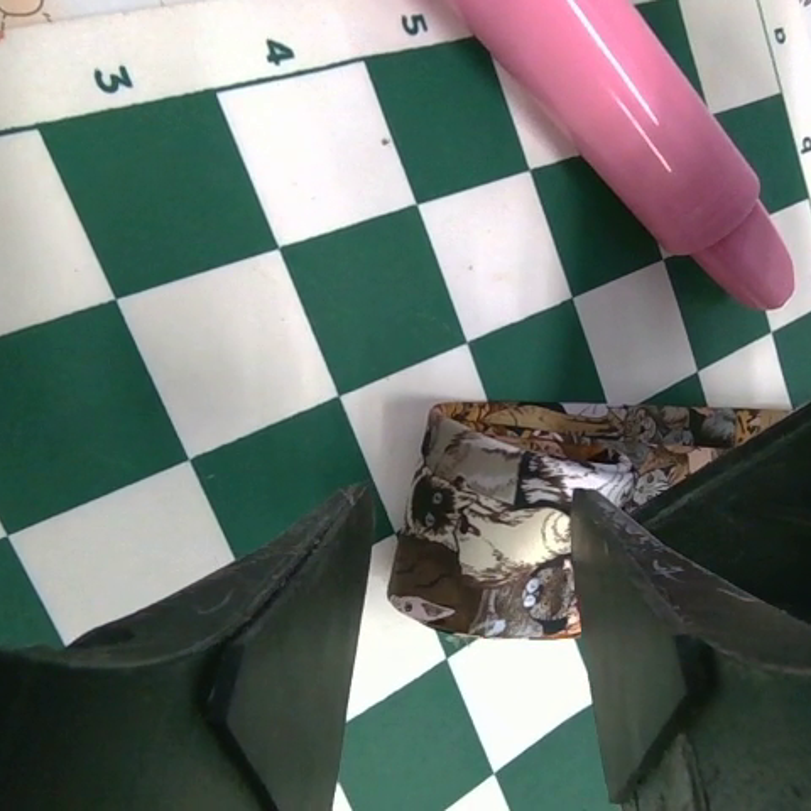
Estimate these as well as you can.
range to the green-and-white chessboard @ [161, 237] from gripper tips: 0.087m.
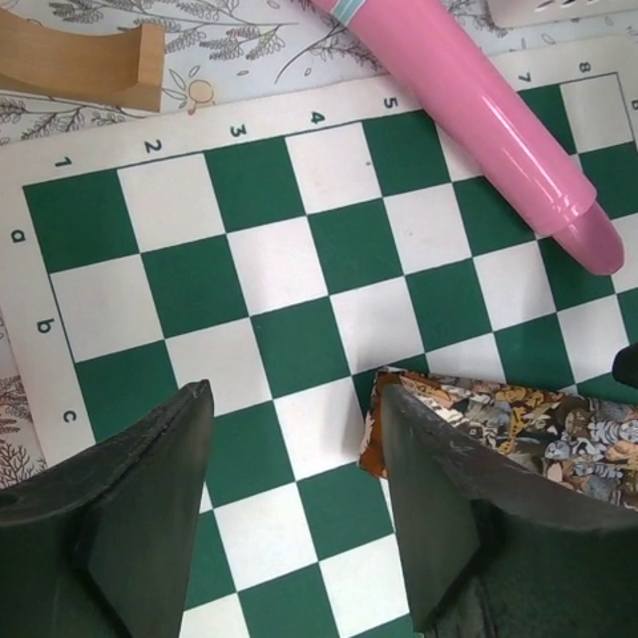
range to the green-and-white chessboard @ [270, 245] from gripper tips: 0.114m.
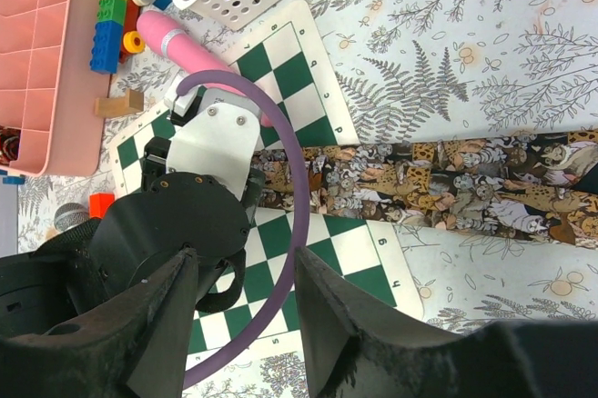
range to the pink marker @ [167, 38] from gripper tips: 0.382m.
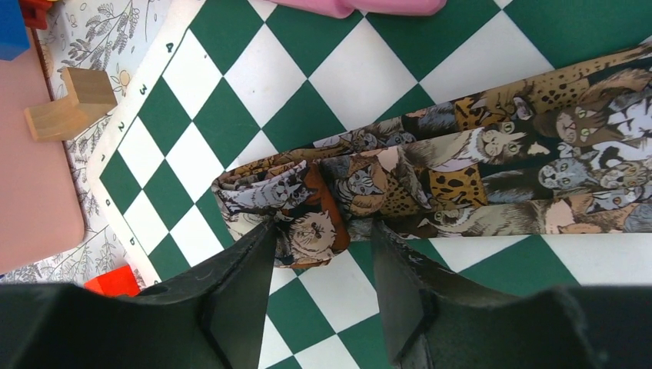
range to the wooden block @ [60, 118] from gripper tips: 0.230m.
